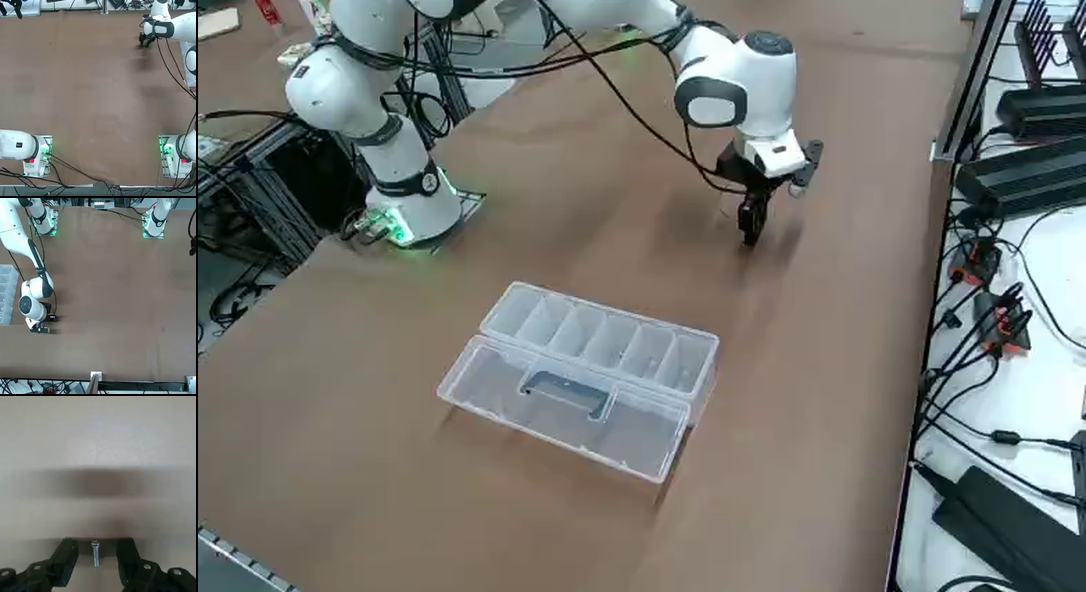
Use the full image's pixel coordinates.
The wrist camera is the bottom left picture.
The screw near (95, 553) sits 0.16 m from the camera.
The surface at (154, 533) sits 0.16 m from the camera.
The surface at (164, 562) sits 0.16 m from the camera.
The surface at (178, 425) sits 0.14 m from the camera.
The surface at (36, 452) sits 0.15 m from the camera.
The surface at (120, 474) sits 0.15 m from the camera.
